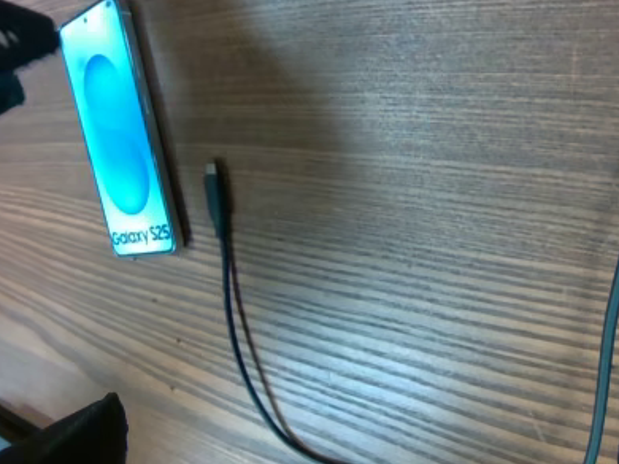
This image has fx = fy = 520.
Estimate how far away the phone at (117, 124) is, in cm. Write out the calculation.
True size ≈ 14.3 cm
Endpoints: (90, 6), (148, 252)
Size in pixels = √((148 - 90)² + (252 - 6)²) = 253 px
Depth = focal length × true size / size in pixels = 520 × 14.3 / 253 = 29.4 cm
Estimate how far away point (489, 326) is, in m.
0.21
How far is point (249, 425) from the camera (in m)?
0.31
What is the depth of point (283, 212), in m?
0.26
